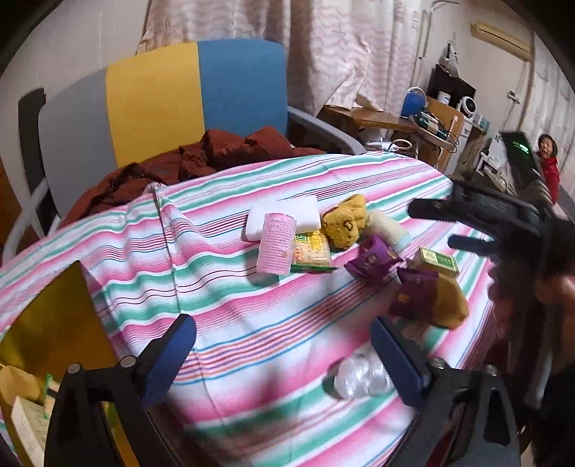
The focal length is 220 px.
What depth does the camera see the spot at pixel (x=308, y=169) at?
433 mm
distance from camera to the cream sock at (x=390, y=228)?
278 mm
Could you work out the distance between the tan sponge at (x=449, y=305) and the yellow sock at (x=345, y=223)?
169 mm
how far apart the dark red garment at (x=216, y=155) and the white block at (x=305, y=211)
426 mm
Estimate the distance from the camera to the dark red garment at (x=216, y=155).
571 mm
